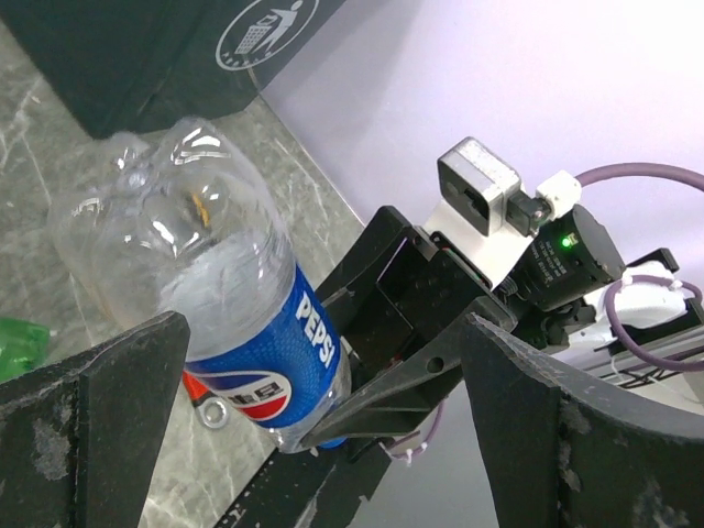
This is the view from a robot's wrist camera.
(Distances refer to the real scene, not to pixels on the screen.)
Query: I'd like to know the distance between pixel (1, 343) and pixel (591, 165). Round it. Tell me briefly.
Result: The distance is about 68 cm.
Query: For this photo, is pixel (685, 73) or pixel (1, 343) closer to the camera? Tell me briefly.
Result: Looks like pixel (1, 343).
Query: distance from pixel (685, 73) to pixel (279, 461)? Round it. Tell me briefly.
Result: ~64 cm
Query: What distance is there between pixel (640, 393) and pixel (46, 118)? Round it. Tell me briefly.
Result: About 88 cm apart.
